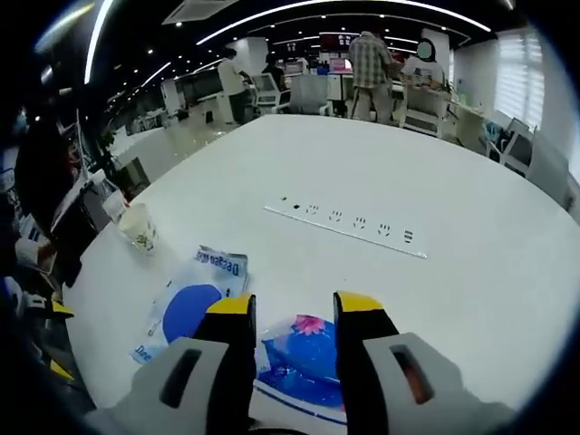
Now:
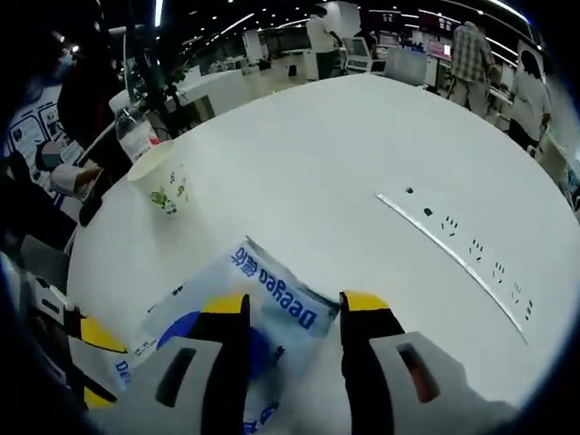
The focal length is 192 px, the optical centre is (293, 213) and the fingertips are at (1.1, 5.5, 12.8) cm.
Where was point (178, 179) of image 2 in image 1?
[152, 226]
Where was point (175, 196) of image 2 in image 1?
[151, 237]
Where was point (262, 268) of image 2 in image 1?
[208, 256]
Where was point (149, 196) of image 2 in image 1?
[136, 238]
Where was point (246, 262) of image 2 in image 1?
[203, 257]
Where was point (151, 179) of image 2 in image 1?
[137, 227]
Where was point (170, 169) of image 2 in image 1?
[147, 220]
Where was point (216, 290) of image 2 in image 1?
[189, 276]
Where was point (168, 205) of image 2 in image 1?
[148, 243]
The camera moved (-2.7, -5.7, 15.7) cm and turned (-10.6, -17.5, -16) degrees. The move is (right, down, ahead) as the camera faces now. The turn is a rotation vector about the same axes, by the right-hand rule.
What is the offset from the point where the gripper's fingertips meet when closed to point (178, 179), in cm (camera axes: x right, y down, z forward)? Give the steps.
Same point in image 1: (152, 226)
Lens distortion: too large to triangulate
Estimated depth ≈ 18.6 cm
Right of the camera ≈ -12.9 cm
Down from the camera ≈ -3.8 cm
Offset = (right, down, depth) - fingertips = (-12.9, -3.8, 18.6) - (1.1, 5.5, 12.8) = (-14.0, -9.3, 5.8) cm
Between the fingers? no
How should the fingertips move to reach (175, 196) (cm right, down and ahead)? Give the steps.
Same point in image 1: (151, 237)
Lens distortion: too large to triangulate
Estimated depth ≈ 18.8 cm
Right of the camera ≈ -13.5 cm
Down from the camera ≈ -2.0 cm
Offset = (right, down, depth) - fingertips = (-13.5, -2.0, 18.8) - (1.1, 5.5, 12.8) = (-14.6, -7.5, 6.0) cm
Between the fingers? no
